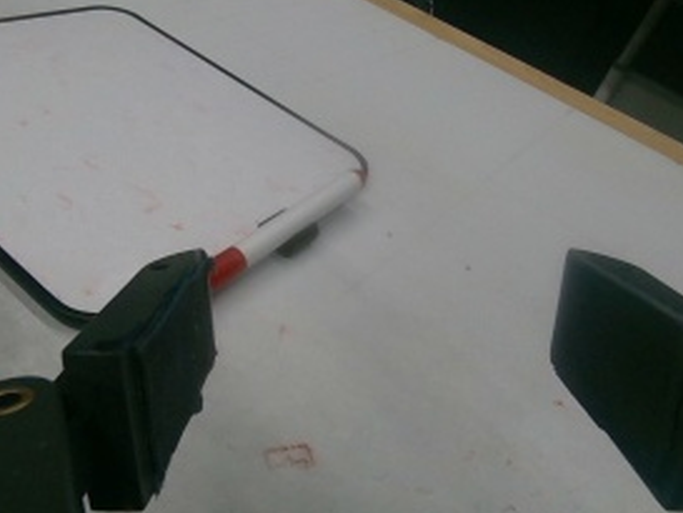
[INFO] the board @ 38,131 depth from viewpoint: 228 mm
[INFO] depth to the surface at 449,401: 181 mm
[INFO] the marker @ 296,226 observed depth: 220 mm
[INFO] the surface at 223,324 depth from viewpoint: 182 mm
